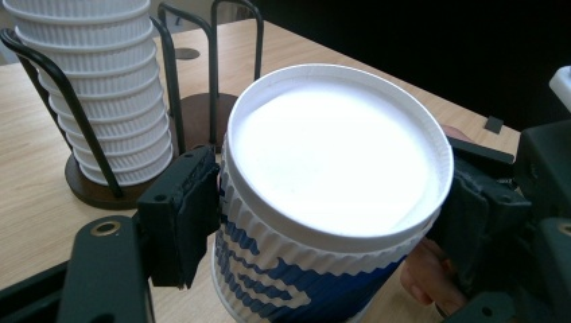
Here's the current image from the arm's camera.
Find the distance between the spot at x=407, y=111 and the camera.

9.0cm

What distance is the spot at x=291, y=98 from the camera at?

9.0cm

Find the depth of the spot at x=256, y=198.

6.8cm

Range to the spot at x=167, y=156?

26.8cm

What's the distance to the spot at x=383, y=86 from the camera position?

9.1cm

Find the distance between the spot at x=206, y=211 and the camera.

8.7cm

